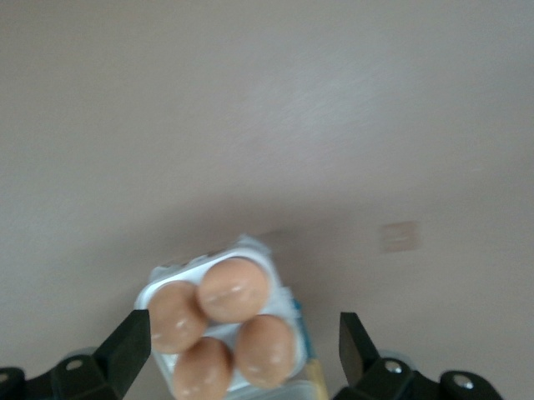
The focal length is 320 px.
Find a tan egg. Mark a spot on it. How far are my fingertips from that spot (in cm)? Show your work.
Where the fingertips would meet: at (247, 318), depth ≈ 16.4 cm
Tan egg: at (265, 345), depth ≈ 20.1 cm
Ahead = object depth - fingertip depth = 20.1 - 16.4 = 3.7 cm
Right of the fingertips ≈ 0.9 cm
Down from the fingertips ≈ 3.0 cm
Distance = √(ahead² + right² + down²) = √(3.7² + 0.9² + 3.0²) = 4.8 cm
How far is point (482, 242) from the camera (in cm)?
25.2
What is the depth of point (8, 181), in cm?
25.0
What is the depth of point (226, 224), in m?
0.252
